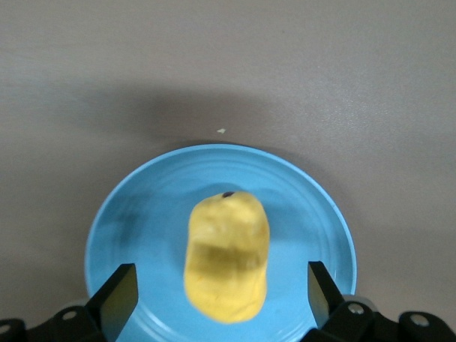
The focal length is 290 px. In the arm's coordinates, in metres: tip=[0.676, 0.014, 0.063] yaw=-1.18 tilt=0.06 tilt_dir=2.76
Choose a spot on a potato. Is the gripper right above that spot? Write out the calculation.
Potato: pixel (227, 256)
Going straight down, the gripper lands at: (226, 247)
Offset right in the image ≈ 0.001 m
Offset up in the image ≈ -0.005 m
Image right, in the arm's axes = (cos(yaw), sin(yaw)) = (cos(-1.18), sin(-1.18)) = (0.381, -0.925)
Image up, in the arm's axes = (-sin(yaw), cos(yaw)) = (0.925, 0.381)
Move = offset right × image right + offset up × image up = 0.001 × (0.381, -0.925) + (-0.005) × (0.925, 0.381) = (-0.004, -0.003) m
New position = tip + move = (0.676, 0.014) + (-0.004, -0.003) = (0.672, 0.011) m
Length of the move = √((-0.004)² + (-0.003)²) = 0.005 m
Lined up (within 0.02 m)? 0.005 < 0.02, so yes
